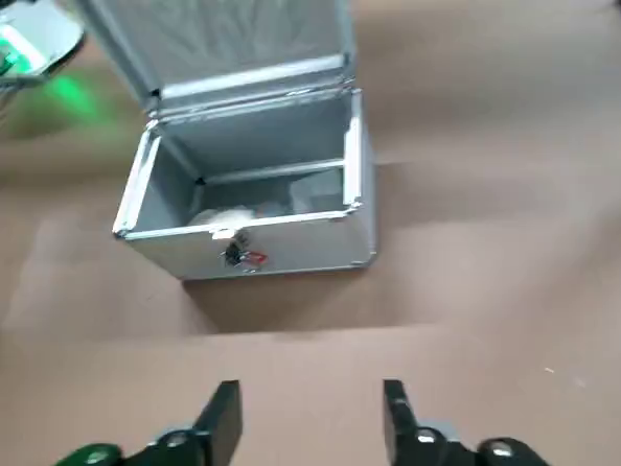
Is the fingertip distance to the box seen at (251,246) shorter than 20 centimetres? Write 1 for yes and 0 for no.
0
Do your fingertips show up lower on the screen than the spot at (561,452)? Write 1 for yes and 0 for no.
0
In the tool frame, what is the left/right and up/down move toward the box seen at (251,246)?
left by 7.6 centimetres, up by 3.2 centimetres
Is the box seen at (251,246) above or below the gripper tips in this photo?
above
